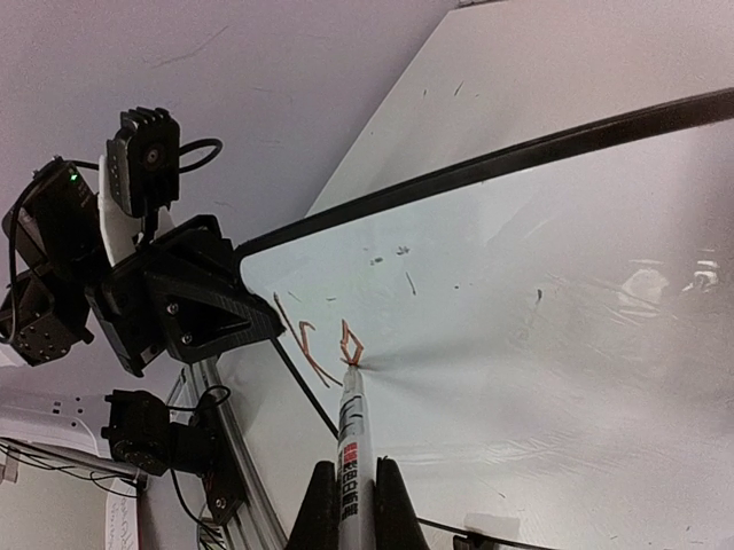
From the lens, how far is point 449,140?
1.375ft

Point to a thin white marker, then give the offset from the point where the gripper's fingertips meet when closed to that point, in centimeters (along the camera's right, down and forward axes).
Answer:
[350,430], offset (-0.5, -0.4, 2.0)

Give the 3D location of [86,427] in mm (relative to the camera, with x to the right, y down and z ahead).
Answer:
(-297, 166, 340)

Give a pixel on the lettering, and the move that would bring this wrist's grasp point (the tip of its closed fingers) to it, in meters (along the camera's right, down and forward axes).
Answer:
(304, 334), offset (-0.027, -0.025, 0.086)

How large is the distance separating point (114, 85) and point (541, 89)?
517mm

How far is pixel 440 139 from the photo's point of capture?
43.1 cm

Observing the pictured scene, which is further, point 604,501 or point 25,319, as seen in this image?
point 25,319

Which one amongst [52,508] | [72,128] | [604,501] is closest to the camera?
[604,501]

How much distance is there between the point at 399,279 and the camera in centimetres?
12.8

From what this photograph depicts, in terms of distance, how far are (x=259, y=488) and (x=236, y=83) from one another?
1.718ft

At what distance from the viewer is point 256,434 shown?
0.446 meters

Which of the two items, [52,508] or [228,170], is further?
[52,508]

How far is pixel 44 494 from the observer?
614mm

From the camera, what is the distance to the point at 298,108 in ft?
1.787

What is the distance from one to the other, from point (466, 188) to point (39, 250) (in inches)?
11.01

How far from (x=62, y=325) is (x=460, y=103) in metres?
0.464

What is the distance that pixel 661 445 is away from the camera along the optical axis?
0.321ft

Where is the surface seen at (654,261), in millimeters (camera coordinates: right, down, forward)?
(71, -3, 77)

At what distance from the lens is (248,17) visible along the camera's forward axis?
1.504 feet
